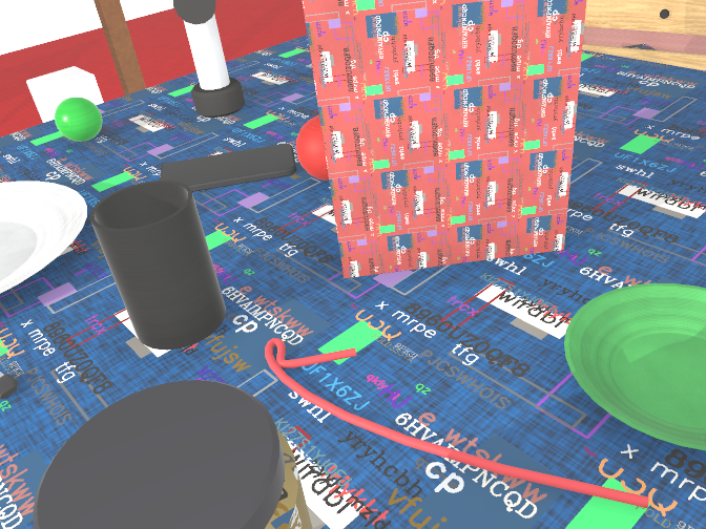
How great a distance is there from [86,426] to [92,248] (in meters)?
0.423

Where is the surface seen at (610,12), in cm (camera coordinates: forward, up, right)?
(202.2, 80.5, 82.2)

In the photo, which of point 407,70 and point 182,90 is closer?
point 407,70

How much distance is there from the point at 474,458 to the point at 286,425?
0.122m

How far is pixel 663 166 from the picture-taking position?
63.3 centimetres

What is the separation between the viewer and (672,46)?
6.717ft

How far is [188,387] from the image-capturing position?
24.9 cm

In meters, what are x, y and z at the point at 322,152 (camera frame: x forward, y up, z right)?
(0.643, 0.112, -0.031)

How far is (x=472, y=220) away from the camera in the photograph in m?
0.513

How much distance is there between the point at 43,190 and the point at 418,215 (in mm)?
431

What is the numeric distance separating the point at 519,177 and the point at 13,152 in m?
0.680

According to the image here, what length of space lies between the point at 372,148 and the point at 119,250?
0.628ft

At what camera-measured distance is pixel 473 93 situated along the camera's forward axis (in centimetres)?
45.3

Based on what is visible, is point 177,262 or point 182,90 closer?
point 177,262

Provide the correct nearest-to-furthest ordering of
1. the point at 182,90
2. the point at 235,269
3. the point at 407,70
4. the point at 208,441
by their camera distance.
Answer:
the point at 208,441
the point at 407,70
the point at 235,269
the point at 182,90

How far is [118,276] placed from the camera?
459 mm

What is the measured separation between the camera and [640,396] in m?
0.394

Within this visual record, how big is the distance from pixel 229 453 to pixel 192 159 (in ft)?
1.913

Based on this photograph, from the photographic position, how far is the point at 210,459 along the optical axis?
0.219m

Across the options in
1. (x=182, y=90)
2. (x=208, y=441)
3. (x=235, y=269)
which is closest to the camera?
(x=208, y=441)

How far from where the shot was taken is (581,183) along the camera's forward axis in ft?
2.048

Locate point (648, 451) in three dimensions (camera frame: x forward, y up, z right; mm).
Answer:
(365, -108, 170)
